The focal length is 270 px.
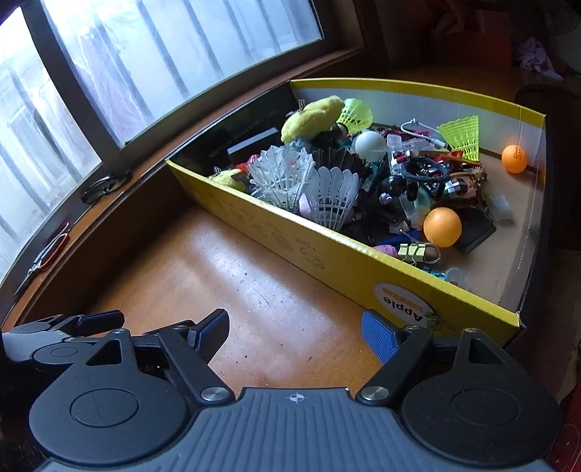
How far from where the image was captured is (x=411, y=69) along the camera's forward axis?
67.2 cm

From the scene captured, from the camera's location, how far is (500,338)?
4.82 inches

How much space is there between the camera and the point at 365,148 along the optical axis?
311mm

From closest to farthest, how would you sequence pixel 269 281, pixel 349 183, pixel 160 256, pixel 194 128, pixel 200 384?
pixel 200 384 → pixel 349 183 → pixel 269 281 → pixel 160 256 → pixel 194 128

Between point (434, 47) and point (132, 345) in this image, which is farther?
point (434, 47)

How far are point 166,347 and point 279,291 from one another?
8.87 inches

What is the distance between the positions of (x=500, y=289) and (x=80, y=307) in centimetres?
64.3

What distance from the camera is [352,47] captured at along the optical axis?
2.173 feet

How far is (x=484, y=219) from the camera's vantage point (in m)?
0.255

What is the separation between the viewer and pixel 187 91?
590 mm

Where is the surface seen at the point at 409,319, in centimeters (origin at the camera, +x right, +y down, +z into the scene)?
(9.1, 5.7, 19.8)

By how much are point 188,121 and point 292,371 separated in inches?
21.31

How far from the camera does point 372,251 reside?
0.555 feet

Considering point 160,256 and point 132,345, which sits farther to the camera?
point 160,256

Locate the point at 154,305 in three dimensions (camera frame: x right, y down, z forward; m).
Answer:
(-0.200, 0.082, 0.342)

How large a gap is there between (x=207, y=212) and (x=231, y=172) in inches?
3.45

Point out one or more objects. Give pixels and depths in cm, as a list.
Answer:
- white ball (370, 145): 30.8 cm
- yellow cardboard box (326, 250): 21.0 cm
- yellow plush toy (312, 118): 33.1 cm

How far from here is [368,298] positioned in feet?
0.742
